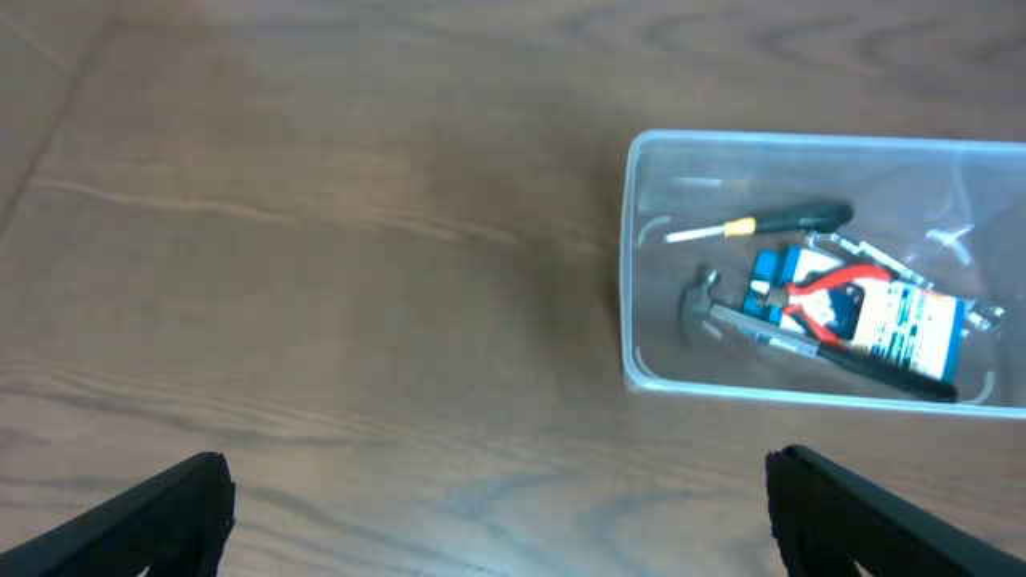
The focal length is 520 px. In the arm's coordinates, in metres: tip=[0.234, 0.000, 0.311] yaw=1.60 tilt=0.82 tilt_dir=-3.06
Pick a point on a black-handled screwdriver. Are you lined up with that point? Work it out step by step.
Black-handled screwdriver: pixel (818, 217)
Where the gripper would land if it went straight down: (535, 482)
Gap right in the picture ≈ 0.232 m
Gap up in the picture ≈ 0.203 m
Picture right, in the arm's axes = (cos(yaw), sin(yaw)) = (cos(1.60), sin(1.60)) = (-0.029, 1.000)
Picture up, in the arm's axes = (-sin(yaw), cos(yaw)) = (-1.000, -0.029)
Move = gap right * picture right + gap up * picture up = 0.232 * (-0.029, 1.000) + 0.203 * (-1.000, -0.029) = (-0.210, 0.226) m
New position = tip + move = (0.234, 0.000) + (-0.210, 0.226) = (0.024, 0.226) m
Distance to move = sqrt((-0.210)^2 + 0.226^2) = 0.309 m
Lined up (within 0.02 m)? 0.309 >= 0.02, so no
